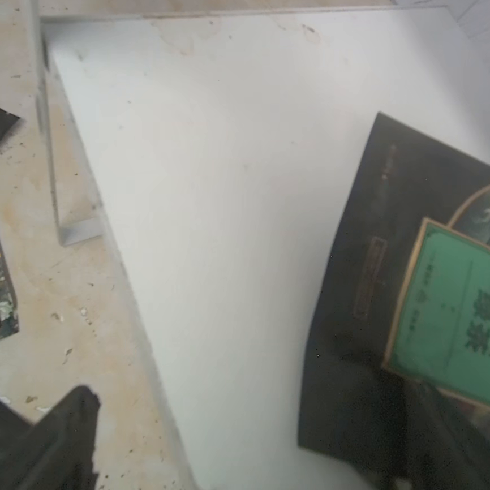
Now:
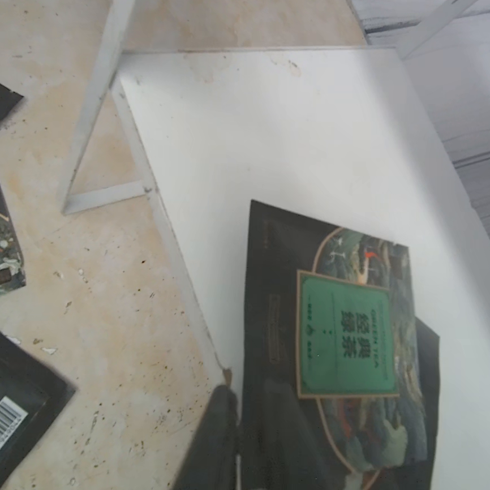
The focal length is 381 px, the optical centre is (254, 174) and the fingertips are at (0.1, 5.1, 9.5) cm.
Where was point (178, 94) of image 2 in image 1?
[141, 71]
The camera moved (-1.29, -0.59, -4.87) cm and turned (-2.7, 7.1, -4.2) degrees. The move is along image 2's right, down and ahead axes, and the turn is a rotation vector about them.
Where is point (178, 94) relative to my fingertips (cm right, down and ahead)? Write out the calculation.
Match in image 1: (141, 71)
Lens distortion: small
Without the rotation = (141, 71) rotated by (2.7, -7.1, 4.2) degrees = (94, 36)
Shift in x = 94 − 178 = -84 px
Pixels from centre = 94 − 254 = -160 px
Depth = (focal length × move right − pixels from centre × move ahead) ÷ shift = (381 × (-1.29) − (-160) × (-4.87)) ÷ (-84) = (-491.49 − 779.2) ÷ (-84) = -1270.69 ÷ (-84) = 15.1 cm
Right of the camera ≈ -3.0 cm
Down from the camera ≈ -3.0 cm
From the fingertips = (right, down, depth) − fingertips = (-3.0, -3.0, 15.1) − (0.1, 5.1, 9.5) = (-3.1, -8.1, 5.6) cm
Between the fingers? no
